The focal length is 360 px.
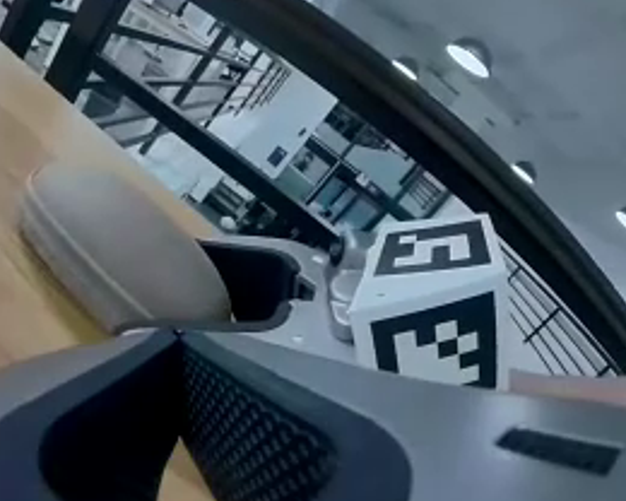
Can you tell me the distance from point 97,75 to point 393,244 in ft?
1.71

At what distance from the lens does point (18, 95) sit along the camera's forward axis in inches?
10.49

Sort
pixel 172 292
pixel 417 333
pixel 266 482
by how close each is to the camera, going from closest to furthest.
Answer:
pixel 266 482
pixel 417 333
pixel 172 292

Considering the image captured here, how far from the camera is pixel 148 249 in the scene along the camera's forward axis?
7.50 inches

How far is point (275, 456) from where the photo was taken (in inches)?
3.13

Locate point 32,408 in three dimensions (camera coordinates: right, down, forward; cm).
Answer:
(-5.0, 3.4, 5.7)

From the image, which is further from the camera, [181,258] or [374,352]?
[181,258]

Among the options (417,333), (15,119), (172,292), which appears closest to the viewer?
(417,333)

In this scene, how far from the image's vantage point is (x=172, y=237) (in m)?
0.20

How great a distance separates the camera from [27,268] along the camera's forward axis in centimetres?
17.2

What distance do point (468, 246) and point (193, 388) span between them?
0.14 meters

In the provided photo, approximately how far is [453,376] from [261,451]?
0.365ft

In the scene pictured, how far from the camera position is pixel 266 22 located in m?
0.42

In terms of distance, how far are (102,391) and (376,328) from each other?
0.358ft

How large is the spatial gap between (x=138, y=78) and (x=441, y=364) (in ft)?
1.79

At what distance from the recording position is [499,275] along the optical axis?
154 mm

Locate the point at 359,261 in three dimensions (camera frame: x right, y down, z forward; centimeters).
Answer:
(2.6, 0.6, 21.3)

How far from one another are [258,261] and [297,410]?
0.617ft

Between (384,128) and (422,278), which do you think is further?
(384,128)

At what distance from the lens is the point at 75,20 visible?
0.41 meters

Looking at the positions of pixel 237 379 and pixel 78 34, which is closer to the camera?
pixel 237 379

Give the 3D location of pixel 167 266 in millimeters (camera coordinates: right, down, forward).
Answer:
(-79, 11, 194)

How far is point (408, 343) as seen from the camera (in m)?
0.16
